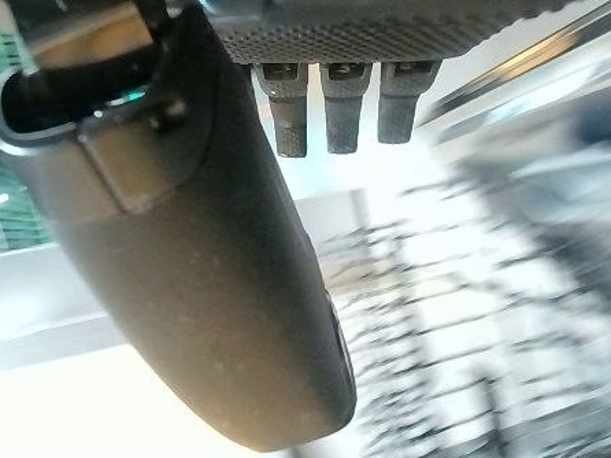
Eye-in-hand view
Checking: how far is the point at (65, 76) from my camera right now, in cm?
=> about 4.8 centimeters
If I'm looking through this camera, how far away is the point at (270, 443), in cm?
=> about 8.8 centimeters
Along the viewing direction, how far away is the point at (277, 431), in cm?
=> about 8.4 centimeters
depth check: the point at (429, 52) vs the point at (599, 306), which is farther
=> the point at (599, 306)
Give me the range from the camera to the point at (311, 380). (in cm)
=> about 8.2 centimeters
